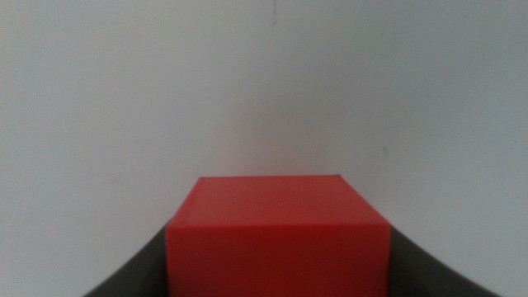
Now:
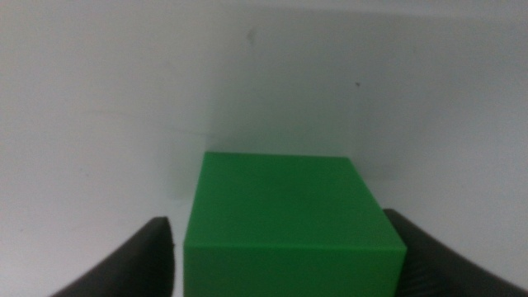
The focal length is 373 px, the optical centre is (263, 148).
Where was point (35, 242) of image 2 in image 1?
out of view
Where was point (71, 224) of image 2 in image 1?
out of view
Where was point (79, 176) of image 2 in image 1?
out of view
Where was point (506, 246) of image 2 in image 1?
out of view
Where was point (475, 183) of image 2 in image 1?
out of view
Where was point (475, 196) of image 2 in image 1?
out of view
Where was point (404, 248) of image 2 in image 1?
on the gripper
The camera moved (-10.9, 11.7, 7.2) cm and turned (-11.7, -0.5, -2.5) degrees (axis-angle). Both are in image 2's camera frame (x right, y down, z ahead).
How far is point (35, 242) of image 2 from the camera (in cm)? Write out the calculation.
Same point in image 1: out of view, so can't triangulate
Depth by eye ≈ 13.7 cm
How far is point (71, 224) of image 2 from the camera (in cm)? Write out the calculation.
Same point in image 1: out of view, so can't triangulate
Depth by eye ≈ 13.5 cm
